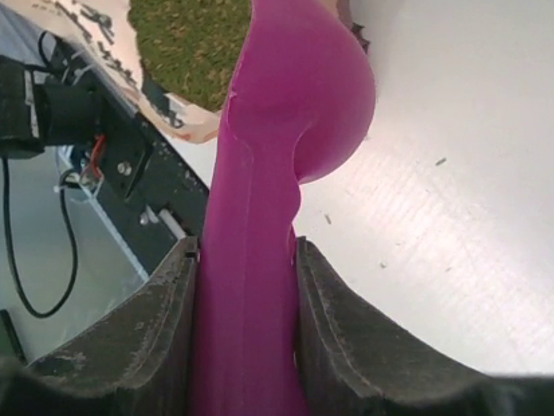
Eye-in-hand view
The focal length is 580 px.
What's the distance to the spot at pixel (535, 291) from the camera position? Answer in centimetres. 33.5 centimetres
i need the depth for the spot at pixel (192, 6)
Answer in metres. 0.236 metres
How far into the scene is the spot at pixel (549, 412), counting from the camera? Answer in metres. 0.033 metres
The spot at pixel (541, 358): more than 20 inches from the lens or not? No
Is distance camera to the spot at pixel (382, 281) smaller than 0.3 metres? No
